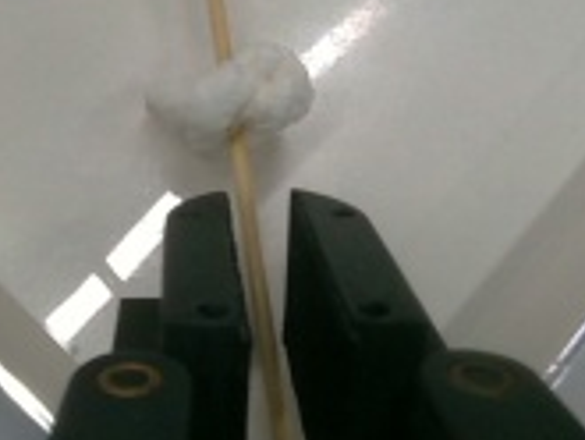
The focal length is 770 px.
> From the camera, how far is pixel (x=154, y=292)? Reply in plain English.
I'd say 11.7 cm.
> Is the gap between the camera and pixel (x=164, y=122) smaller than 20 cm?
Yes.
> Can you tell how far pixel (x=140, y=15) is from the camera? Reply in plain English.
Looks like 13.1 cm.
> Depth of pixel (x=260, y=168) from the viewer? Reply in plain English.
Depth: 12.6 cm.
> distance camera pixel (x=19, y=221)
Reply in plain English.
About 11.7 cm.
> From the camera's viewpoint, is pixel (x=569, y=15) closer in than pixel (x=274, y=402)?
No.
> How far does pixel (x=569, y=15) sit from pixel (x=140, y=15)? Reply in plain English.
Somewhere around 7.6 cm.
